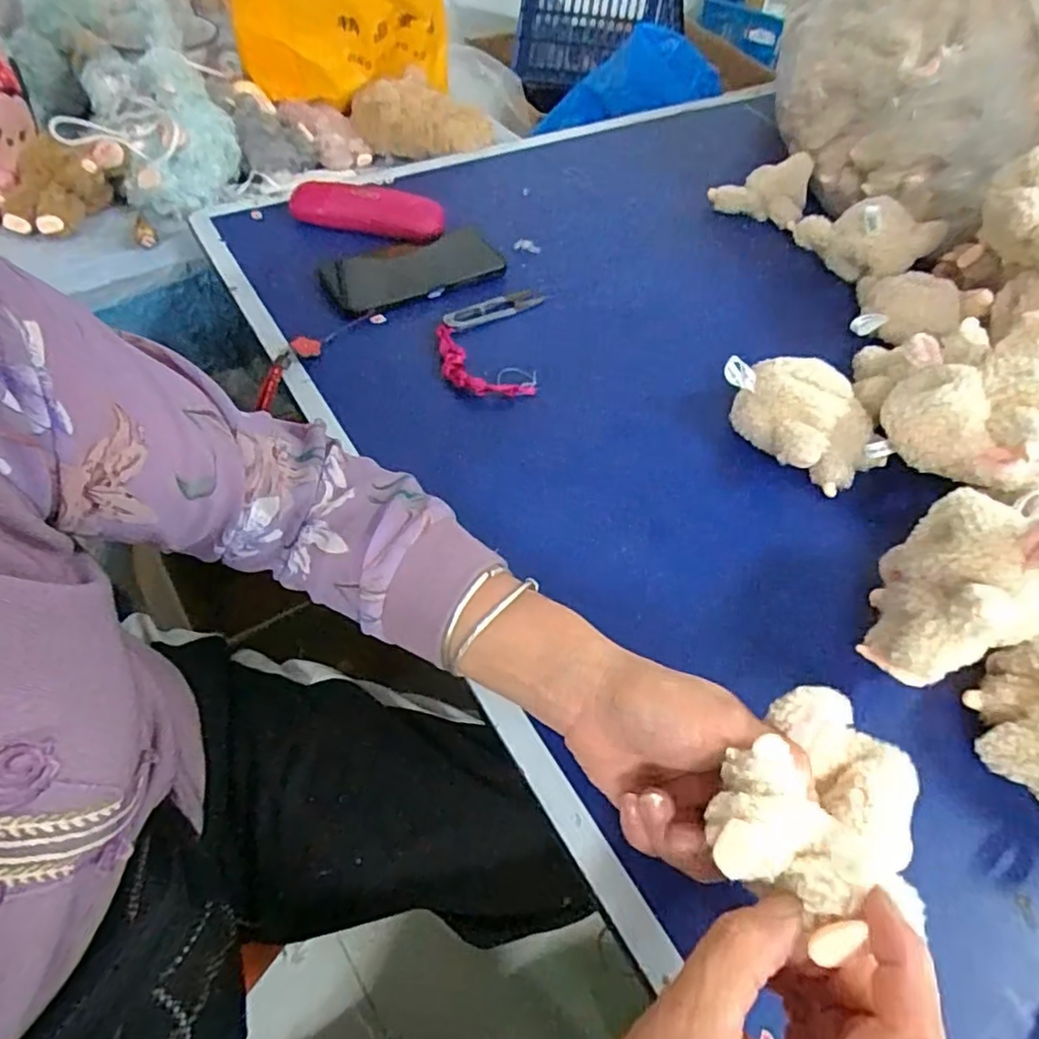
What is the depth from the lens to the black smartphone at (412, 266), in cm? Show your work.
Opposite edges: (326, 294), (497, 250)
True size across the view ≈ 16.7 cm
Size in the image = √((497 − 326)² + (294 − 250)²) = 177 px
Focal length ≈ 640 px
Depth = focal length × true size / size in the image = 640 × 16.7 / 177 = 60.4 cm
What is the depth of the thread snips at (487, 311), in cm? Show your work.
Opposite edges: (444, 325), (543, 294)
True size across the view ≈ 9.5 cm
Size in the image = √((543 − 444)² + (325 − 294)²) = 104 px
Depth = focal length × true size / size in the image = 640 × 9.5 / 104 = 58.5 cm
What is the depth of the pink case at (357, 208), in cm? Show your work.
Opposite edges: (290, 196), (444, 222)
True size across the view ≈ 15.4 cm
Size in the image = √((444 − 290)² + (222 − 196)²) = 156 px
Depth = focal length × true size / size in the image = 640 × 15.4 / 156 = 63.2 cm
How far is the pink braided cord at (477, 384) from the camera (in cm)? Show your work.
Opposite edges: (435, 331), (535, 395)
True size across the view ≈ 9.8 cm
Size in the image = √((535 − 435)² + (395 − 331)²) = 119 px
Depth = focal length × true size / size in the image = 640 × 9.8 / 119 = 52.7 cm
